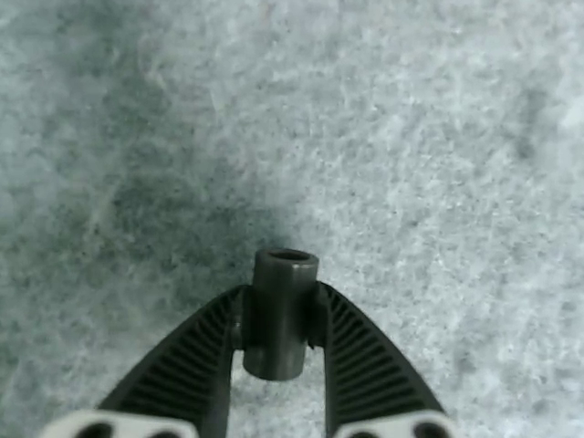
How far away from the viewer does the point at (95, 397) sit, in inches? Somewhere near 5.5 in.
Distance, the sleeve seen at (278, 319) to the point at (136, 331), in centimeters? Around 5.8 cm, point to point.
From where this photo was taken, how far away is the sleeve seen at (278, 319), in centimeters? It's 11.6 cm away.
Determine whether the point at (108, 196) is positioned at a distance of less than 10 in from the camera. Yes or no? yes
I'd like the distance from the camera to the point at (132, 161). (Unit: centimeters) Estimated at 14.6 cm.
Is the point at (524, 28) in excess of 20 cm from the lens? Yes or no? no
